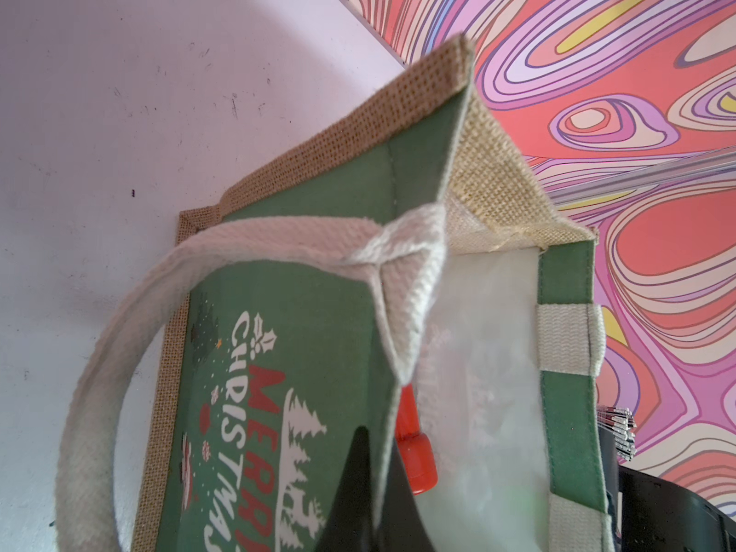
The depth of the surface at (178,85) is 0.256 m.
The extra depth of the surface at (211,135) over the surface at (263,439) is 0.145 m.
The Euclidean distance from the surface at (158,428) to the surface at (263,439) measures 0.145 m.
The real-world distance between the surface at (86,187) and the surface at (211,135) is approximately 0.101 m.
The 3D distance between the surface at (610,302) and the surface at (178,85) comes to 0.912 m.
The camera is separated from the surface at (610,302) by 0.743 m.
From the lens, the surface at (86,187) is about 0.209 m away.
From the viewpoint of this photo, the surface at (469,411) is 0.239 m away.
